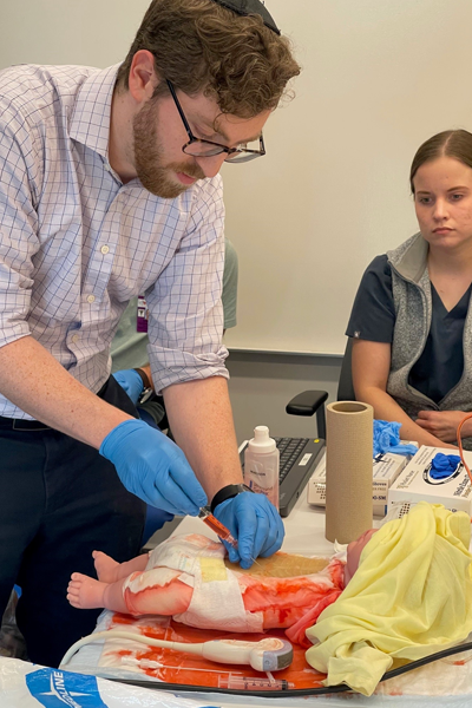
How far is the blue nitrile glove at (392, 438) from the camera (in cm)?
166.2
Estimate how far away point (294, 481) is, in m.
1.63
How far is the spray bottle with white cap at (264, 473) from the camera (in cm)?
132.9
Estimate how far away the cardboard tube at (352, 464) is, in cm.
123.1
